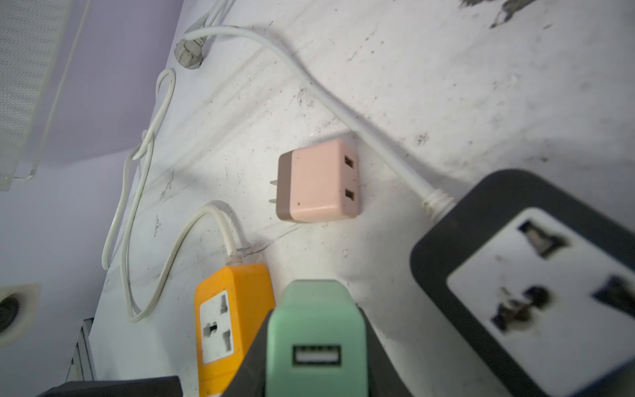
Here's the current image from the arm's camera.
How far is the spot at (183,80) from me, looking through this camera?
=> Around 36.3cm.
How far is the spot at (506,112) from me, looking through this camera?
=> Around 9.9cm.
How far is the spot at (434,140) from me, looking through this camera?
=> Around 11.4cm.
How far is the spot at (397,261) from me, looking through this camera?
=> Around 11.4cm.
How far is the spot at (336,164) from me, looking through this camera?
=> Around 11.6cm.
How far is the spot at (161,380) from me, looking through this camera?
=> Around 15.7cm.
